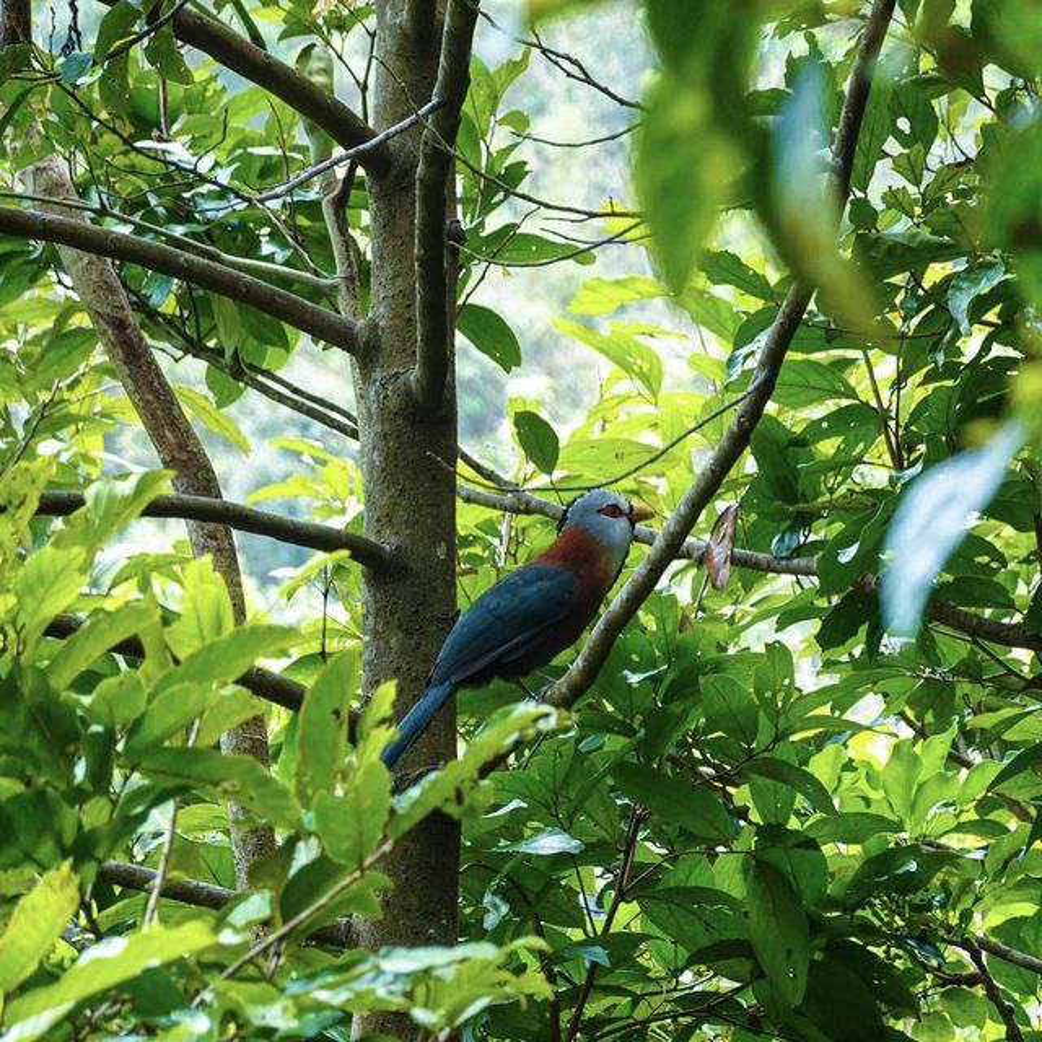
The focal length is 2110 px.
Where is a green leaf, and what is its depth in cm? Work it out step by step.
Pixel: (938, 525)
Edge pixels: (883, 616), (1006, 424)
Span in the image = sqrt((1006 - 883)**2 + (616 - 424)**2) = 228 px
Physical span ~ 10.4 cm
Distance from the camera = focal length * physical span / span in the image = 2110 * 10.4 / 228 = 96.2 cm
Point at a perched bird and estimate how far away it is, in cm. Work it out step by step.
Pixel: (529, 609)
Edge pixels: (383, 756), (647, 508)
Span in the image = sqrt((647 - 383)**2 + (756 - 508)**2) = 362 px
Physical span ~ 36.7 cm
Distance from the camera = focal length * physical span / span in the image = 2110 * 36.7 / 362 = 213.9 cm
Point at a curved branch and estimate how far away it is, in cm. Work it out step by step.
Pixel: (241, 525)
Edge pixels: (46, 492), (398, 560)
Span in the image = sqrt((398 - 46)**2 + (560 - 492)**2) = 359 px
Physical span ~ 28.2 cm
Distance from the camera = focal length * physical span / span in the image = 2110 * 28.2 / 359 = 165.7 cm
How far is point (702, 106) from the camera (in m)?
0.874
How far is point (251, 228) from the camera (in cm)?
211.6
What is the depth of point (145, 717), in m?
1.189
